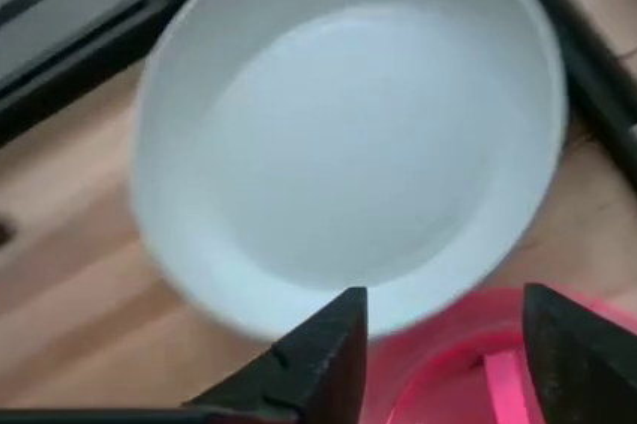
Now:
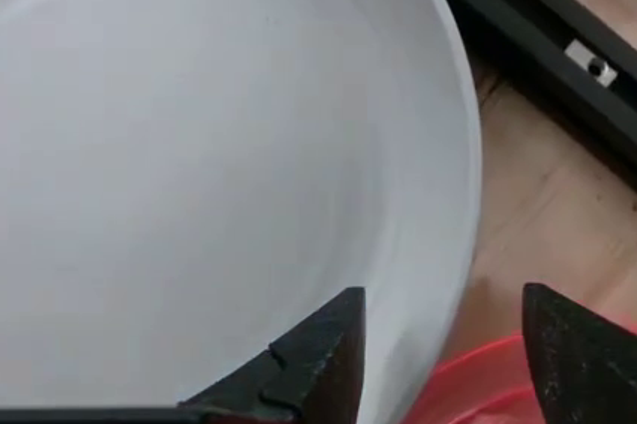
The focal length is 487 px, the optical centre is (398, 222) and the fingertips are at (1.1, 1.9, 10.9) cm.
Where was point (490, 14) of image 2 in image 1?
[592, 94]
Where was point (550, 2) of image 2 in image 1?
[633, 96]
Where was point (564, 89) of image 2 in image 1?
[621, 150]
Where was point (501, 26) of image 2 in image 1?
[594, 101]
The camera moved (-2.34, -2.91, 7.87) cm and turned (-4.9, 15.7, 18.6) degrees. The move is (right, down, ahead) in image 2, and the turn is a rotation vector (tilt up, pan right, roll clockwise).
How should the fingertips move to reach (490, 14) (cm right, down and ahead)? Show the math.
Same point in image 1: (592, 94)
Lens distortion: small
Without the rotation = (592, 94) rotated by (4.9, -15.7, -18.6) degrees = (400, 24)
Parallax in x = 400 - 490 = -90 px
Pixels from centre = 400 - 398 = 2 px
Depth = (focal length · move right - pixels from centre · move ahead) / parallax = (487 · (-2.34) - 2 · 7.87) / (-90) = (-1139.58 - 15.74) / (-90) = -1155.32 / (-90) = 12.8 cm
Right of the camera = (x - centre x) · depth / focal length = (490 - 398) · 12.8 / 487 = 2.4 cm
Down from the camera = (y - centre y) · depth / focal length = (14 - 222) · 12.8 / 487 = -5.5 cm
Offset = (right, down, depth) - fingertips = (2.4, -5.5, 12.8) - (1.1, 1.9, 10.9) = (1.3, -7.4, 1.9) cm
If I closed now, would that point be between the fingertips? no
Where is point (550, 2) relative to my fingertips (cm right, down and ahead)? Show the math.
Same point in image 1: (633, 96)
Lens distortion: small
Without the rotation = (633, 96) rotated by (4.9, -15.7, -18.6) degrees = (436, 17)
Parallax in x = 436 - 550 = -114 px
Pixels from centre = 436 - 398 = 38 px
Depth = (focal length · move right - pixels from centre · move ahead) / parallax = (487 · (-2.34) - 38 · 7.87) / (-114) = (-1139.58 - 299.06) / (-114) = -1438.64 / (-114) = 12.6 cm
Right of the camera = (x - centre x) · depth / focal length = (550 - 398) · 12.6 / 487 = 3.9 cm
Down from the camera = (y - centre y) · depth / focal length = (2 - 222) · 12.6 / 487 = -5.7 cm
Offset = (right, down, depth) - fingertips = (3.9, -5.7, 12.6) - (1.1, 1.9, 10.9) = (2.8, -7.6, 1.7) cm
If I closed now, would that point be between the fingertips? no
